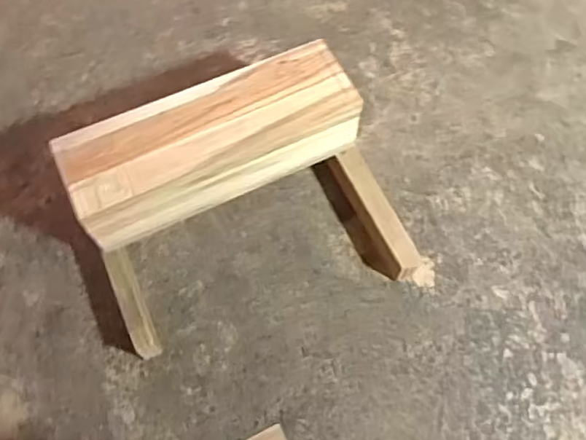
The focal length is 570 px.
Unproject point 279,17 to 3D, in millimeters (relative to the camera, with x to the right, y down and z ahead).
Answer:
(-44, -667, 1877)

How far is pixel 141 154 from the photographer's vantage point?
130.1cm

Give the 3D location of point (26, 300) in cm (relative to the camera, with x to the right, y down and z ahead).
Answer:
(-72.1, 21.8, 153.9)

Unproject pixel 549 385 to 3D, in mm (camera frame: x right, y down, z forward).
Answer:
(620, 400, 1373)

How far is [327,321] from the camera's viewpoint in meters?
1.457

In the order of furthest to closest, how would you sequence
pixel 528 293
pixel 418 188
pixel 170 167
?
1. pixel 418 188
2. pixel 528 293
3. pixel 170 167

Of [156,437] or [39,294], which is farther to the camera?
[39,294]

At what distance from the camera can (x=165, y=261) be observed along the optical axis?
1547 millimetres

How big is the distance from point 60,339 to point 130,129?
23.40 inches

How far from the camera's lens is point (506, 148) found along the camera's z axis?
166.0 cm

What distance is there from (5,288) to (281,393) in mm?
816

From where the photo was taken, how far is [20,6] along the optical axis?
1899 mm

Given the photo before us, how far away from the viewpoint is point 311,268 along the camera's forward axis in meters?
1.513

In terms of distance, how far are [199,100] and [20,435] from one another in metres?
0.927

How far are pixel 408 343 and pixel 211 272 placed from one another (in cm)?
54.2

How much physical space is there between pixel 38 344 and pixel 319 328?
73.7 centimetres

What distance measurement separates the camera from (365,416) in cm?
136.7

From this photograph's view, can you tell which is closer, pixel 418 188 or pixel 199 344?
pixel 199 344

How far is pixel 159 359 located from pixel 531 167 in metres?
1.150

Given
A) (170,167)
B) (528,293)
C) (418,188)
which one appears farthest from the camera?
(418,188)

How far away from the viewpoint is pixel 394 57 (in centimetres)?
180.6

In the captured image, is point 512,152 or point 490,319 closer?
point 490,319

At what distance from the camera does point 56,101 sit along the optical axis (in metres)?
1.843
